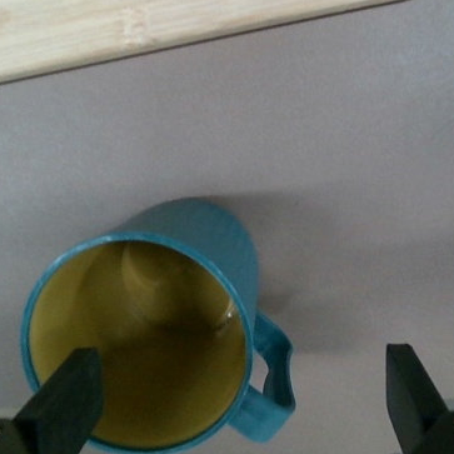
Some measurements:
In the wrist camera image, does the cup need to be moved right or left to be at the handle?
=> right
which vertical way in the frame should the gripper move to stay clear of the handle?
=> up
